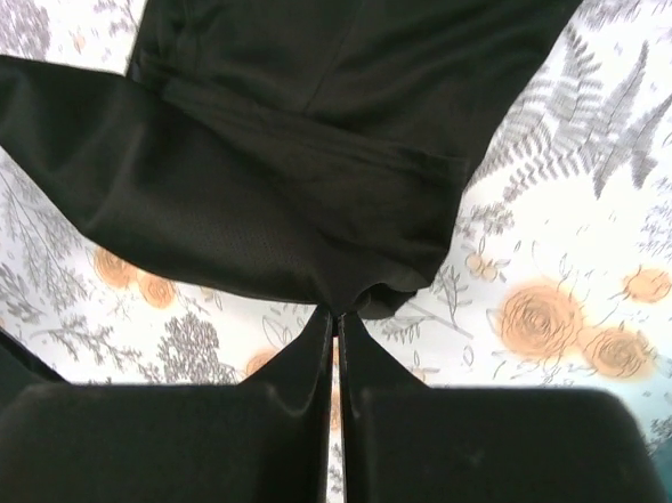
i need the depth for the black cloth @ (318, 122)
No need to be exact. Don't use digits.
Twenty-six centimetres.
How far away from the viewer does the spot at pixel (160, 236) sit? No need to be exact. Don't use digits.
Eighteen centimetres.
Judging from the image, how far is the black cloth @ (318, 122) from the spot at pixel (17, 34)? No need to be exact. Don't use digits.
Twenty-six centimetres.
